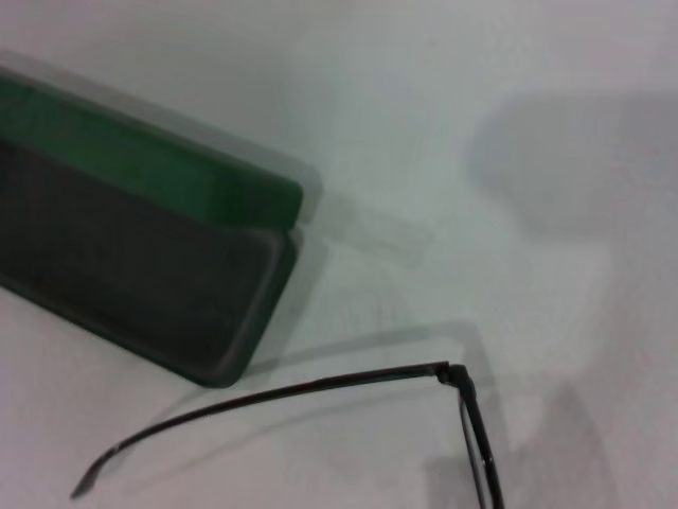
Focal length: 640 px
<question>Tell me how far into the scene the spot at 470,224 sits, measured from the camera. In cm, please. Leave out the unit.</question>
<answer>25.3</answer>
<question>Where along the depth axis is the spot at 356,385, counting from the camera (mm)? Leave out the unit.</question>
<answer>247</answer>
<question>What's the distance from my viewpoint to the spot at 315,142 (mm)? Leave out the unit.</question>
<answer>271</answer>
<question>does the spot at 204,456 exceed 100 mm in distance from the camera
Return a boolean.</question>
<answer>True</answer>
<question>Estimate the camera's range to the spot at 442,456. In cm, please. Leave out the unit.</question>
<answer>23.7</answer>
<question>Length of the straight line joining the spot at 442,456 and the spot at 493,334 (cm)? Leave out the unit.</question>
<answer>4.9</answer>
